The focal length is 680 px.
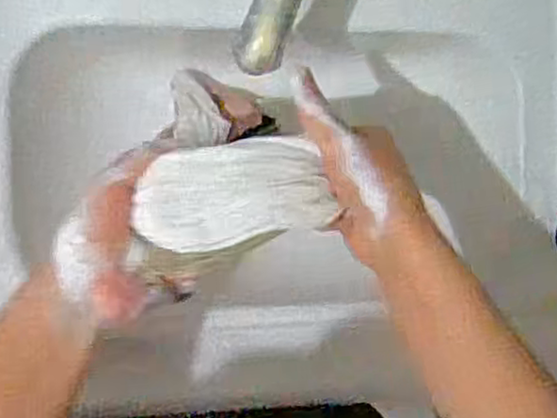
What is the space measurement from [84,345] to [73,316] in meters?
0.02

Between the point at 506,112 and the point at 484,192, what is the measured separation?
74 millimetres

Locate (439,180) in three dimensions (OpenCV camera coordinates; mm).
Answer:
(146, -26, 613)

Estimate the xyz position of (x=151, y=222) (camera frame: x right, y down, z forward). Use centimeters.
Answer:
(-7.2, 0.7, 38.7)

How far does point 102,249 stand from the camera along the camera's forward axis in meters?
0.38

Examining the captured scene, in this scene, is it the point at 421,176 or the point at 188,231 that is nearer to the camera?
the point at 188,231

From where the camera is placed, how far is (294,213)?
403mm

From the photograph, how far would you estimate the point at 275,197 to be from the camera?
0.40 metres

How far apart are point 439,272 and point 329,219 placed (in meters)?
0.07

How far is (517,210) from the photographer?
57.2cm

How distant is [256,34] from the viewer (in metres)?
0.40

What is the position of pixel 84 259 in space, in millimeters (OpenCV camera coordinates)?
(-105, 27, 373)

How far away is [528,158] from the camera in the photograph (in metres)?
0.56

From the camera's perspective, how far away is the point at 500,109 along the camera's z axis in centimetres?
56.0

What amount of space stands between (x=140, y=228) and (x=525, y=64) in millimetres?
338

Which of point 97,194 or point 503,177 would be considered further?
point 503,177

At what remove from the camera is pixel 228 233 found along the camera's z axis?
39.7 cm

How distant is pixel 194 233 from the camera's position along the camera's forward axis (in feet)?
1.29

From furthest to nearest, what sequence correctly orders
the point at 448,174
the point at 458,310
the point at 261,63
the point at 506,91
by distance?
1. the point at 448,174
2. the point at 506,91
3. the point at 261,63
4. the point at 458,310

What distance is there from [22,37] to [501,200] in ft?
1.32

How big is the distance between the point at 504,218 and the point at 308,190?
0.25 m

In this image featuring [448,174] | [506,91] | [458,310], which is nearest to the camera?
[458,310]
